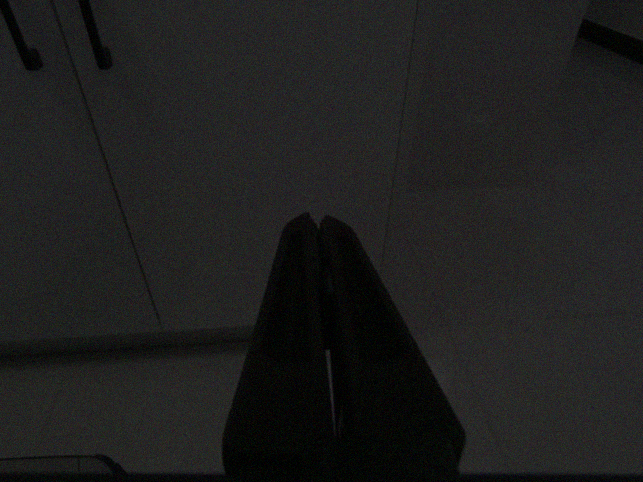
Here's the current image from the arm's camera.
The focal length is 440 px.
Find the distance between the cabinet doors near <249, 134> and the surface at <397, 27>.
Looks like 20.7 cm.
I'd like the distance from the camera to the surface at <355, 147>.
Depth: 56.7 cm.
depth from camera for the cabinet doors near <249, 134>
53.9 cm or so.
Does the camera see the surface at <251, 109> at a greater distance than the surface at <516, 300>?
No.
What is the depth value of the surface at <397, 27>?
The surface at <397, 27> sits about 47.9 cm away.
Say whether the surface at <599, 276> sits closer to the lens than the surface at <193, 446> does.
No.
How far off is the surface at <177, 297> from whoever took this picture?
The surface at <177, 297> sits about 71.6 cm away.
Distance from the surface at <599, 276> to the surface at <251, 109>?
Looks like 86.0 cm.
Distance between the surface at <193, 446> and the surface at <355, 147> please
They're about 54.1 cm apart.
